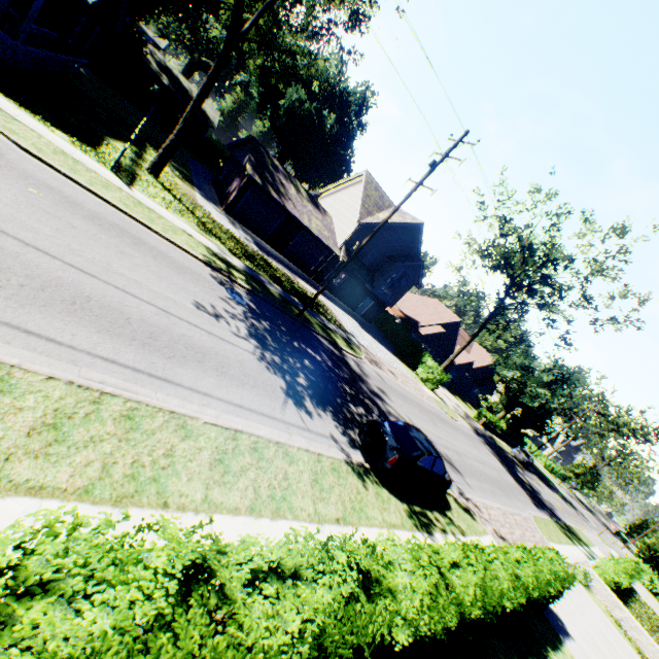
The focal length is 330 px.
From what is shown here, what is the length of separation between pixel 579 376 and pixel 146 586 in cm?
5518

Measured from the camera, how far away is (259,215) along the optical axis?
88.4 feet

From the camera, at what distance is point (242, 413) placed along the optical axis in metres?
8.01

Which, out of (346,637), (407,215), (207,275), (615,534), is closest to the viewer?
(346,637)

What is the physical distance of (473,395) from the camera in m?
57.4

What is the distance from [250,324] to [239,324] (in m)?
0.78

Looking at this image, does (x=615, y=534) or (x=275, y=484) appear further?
(x=615, y=534)

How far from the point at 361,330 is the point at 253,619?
2821 cm

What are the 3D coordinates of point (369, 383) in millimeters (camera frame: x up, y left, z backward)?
(-3017, -2213, -18391)

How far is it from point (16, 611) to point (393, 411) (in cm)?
1691

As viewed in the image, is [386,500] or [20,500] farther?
[386,500]

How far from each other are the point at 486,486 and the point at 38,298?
22.7 m

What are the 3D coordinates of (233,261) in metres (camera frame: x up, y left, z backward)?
(3.51, 4.94, -16.91)

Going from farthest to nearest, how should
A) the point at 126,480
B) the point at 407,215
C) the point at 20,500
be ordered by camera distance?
the point at 407,215, the point at 126,480, the point at 20,500

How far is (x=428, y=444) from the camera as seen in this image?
11461mm

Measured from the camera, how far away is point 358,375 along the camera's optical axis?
59.6 ft

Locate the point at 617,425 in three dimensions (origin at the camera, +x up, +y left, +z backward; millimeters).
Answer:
(-17559, -52488, -60094)

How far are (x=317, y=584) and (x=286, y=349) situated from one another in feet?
31.6

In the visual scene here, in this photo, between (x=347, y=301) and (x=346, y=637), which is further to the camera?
(x=347, y=301)

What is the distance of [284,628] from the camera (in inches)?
121

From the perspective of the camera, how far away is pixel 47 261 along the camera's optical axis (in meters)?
7.08

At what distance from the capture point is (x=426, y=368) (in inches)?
1323

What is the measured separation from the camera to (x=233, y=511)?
220 inches
